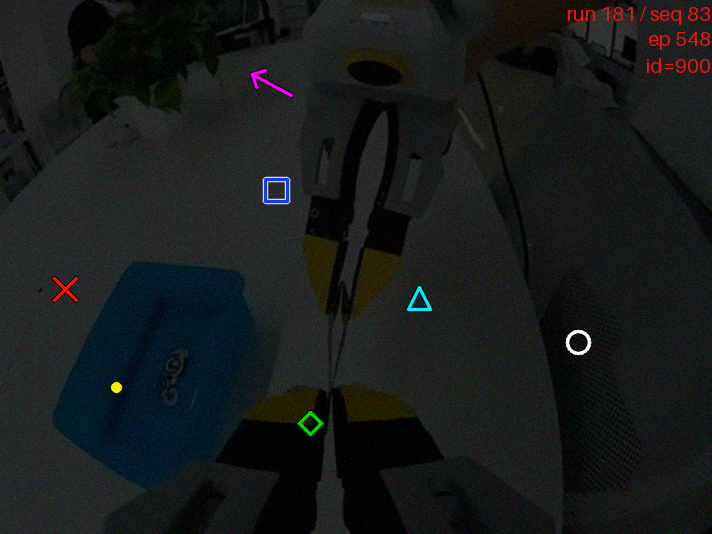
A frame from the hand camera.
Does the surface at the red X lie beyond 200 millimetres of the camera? yes
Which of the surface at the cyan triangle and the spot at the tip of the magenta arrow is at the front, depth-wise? the surface at the cyan triangle
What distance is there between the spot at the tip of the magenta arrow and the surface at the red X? 855 millimetres
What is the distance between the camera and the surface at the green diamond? 83 millimetres
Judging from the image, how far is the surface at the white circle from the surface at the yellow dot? 404 millimetres
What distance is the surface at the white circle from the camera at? 225 millimetres
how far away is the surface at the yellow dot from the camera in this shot 192 millimetres
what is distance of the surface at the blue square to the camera 375 millimetres
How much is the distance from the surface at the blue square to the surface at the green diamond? 336 millimetres
